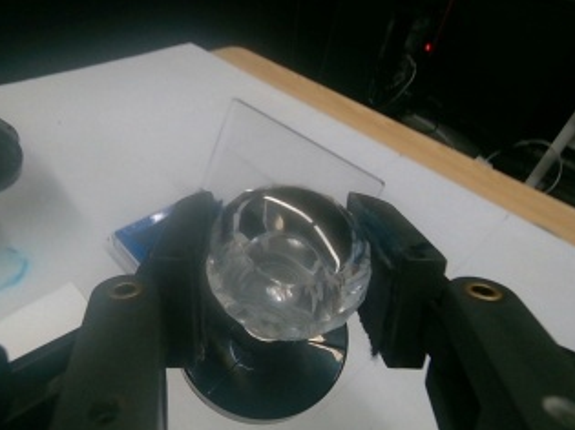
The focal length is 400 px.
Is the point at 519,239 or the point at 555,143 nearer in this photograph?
the point at 519,239

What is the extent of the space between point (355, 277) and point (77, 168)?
35.1 centimetres

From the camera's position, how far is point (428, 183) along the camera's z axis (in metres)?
0.42

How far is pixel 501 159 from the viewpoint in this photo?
5.741 feet

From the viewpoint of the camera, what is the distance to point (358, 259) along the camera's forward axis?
0.09 m

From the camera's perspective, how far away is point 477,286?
0.08 m

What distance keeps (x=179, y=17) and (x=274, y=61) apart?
0.43 meters

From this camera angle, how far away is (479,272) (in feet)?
1.09

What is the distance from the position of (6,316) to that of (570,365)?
0.946 ft

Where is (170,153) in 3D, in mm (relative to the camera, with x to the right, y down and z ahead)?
(-120, -63, 396)

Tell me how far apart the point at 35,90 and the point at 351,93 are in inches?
53.10

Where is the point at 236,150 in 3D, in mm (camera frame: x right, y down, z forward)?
(-41, -51, 310)

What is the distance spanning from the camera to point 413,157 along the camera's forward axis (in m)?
0.49

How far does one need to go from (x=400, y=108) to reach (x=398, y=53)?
0.877 feet

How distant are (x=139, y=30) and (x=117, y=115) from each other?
2.685 ft

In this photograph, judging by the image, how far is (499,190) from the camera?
45.9cm

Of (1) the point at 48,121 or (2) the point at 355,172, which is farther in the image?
(1) the point at 48,121

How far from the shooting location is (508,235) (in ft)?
1.22

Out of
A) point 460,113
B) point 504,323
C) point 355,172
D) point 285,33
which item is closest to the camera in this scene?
point 504,323

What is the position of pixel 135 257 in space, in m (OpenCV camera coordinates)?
(-0.108, 0.030, 0.273)

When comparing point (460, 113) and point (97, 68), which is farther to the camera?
point (460, 113)

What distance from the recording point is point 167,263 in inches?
2.98

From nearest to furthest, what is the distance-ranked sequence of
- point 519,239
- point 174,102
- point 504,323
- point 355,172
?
1. point 504,323
2. point 355,172
3. point 519,239
4. point 174,102
